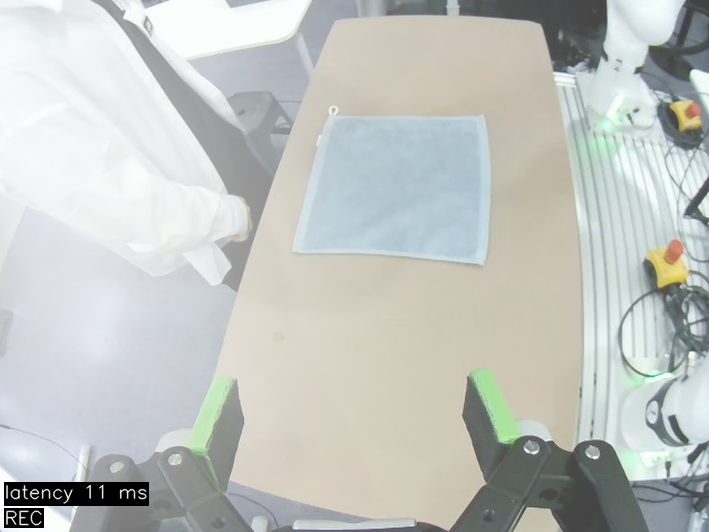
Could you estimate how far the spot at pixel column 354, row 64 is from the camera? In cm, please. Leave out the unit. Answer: 94.0
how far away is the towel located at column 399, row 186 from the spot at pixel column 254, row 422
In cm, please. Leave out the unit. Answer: 49.4
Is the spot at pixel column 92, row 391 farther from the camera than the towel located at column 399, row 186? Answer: Yep
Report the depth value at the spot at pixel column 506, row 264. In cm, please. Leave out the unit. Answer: 64.8
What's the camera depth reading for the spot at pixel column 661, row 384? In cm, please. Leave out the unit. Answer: 51.8
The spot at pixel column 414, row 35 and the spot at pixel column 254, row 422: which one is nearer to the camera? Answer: spot at pixel column 254, row 422
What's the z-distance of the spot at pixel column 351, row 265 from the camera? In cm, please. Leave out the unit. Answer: 70.3
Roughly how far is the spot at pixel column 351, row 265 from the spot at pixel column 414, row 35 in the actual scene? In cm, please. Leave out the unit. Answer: 68.1
